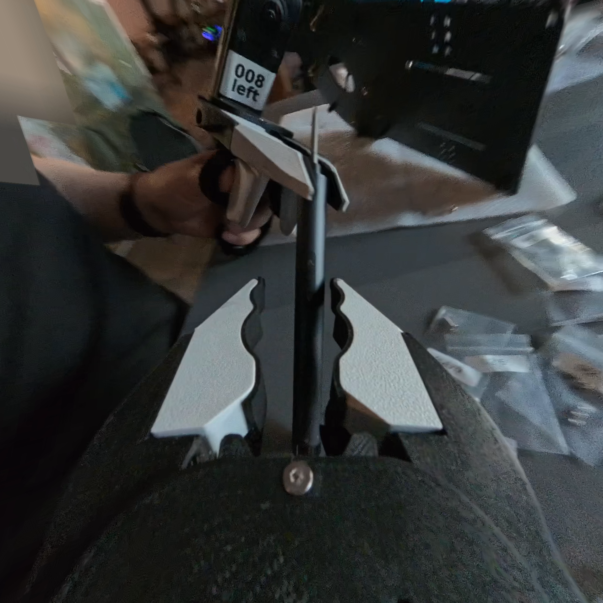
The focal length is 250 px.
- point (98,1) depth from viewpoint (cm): 245.7
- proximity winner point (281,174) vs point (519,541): point (519,541)
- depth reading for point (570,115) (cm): 25.0
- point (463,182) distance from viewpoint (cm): 23.3
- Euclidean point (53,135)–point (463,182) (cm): 294.9
